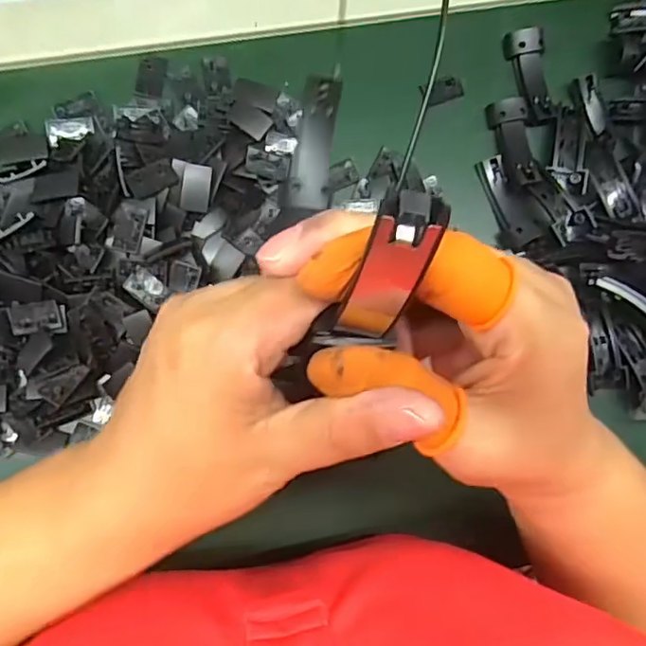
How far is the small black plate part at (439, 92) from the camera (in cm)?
36.7
